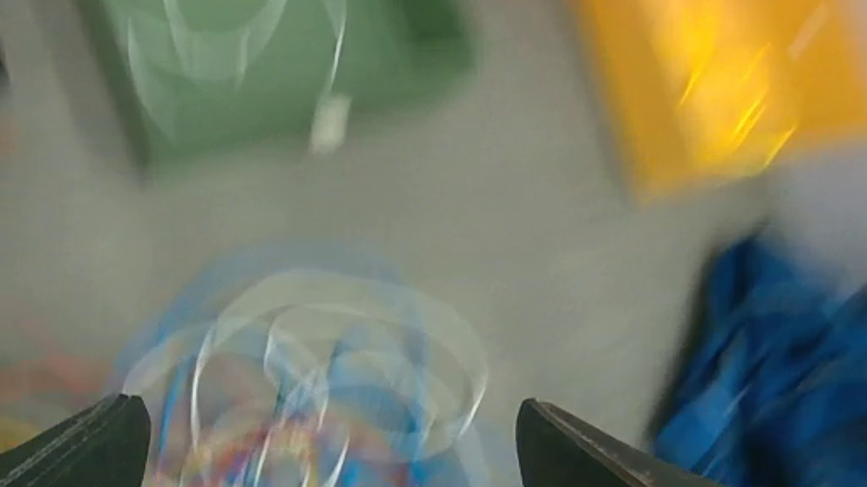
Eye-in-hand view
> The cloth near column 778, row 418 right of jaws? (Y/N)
Y
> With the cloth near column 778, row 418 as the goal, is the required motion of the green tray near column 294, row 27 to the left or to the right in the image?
Right
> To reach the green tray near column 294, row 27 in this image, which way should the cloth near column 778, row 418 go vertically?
Up
